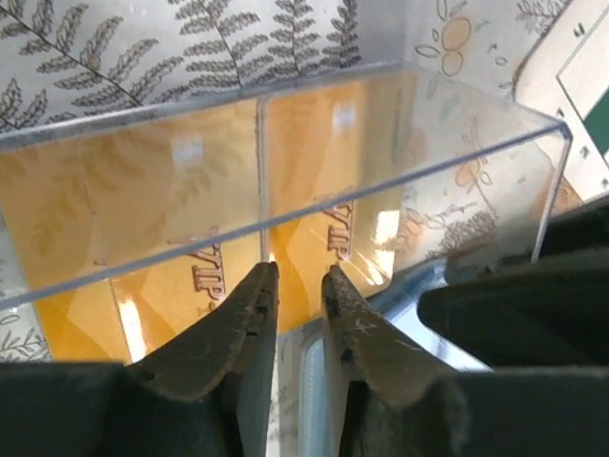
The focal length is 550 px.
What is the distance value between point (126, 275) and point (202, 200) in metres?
0.029

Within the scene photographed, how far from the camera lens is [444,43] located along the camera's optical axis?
0.180 meters

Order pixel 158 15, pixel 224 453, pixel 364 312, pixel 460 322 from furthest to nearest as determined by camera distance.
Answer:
1. pixel 460 322
2. pixel 158 15
3. pixel 364 312
4. pixel 224 453

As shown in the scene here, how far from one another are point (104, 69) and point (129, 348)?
82 mm

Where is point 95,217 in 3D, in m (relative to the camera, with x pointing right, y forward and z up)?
(-0.054, 0.140, 0.003)

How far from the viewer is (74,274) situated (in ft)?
0.475

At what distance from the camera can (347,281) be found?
0.130 metres

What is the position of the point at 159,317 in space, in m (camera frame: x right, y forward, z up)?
(-0.044, 0.166, -0.027)

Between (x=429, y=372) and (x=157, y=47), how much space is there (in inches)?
3.94

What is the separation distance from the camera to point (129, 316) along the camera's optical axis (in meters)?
0.159

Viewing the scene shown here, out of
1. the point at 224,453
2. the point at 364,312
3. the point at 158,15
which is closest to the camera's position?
the point at 224,453

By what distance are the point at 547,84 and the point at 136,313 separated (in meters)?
0.178

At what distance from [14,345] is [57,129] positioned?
62 millimetres

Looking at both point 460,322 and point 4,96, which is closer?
point 4,96

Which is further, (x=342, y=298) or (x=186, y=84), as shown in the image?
(x=186, y=84)

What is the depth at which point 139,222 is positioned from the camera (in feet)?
0.482

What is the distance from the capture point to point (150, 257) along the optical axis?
0.149 m

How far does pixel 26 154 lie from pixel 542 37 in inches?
7.16

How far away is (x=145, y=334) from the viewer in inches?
6.52

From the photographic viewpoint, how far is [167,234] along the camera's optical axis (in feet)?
0.502

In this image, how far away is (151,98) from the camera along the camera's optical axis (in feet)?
0.453

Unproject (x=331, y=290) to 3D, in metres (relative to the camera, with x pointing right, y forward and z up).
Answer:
(0.006, 0.122, -0.014)

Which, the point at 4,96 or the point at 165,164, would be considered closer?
the point at 4,96
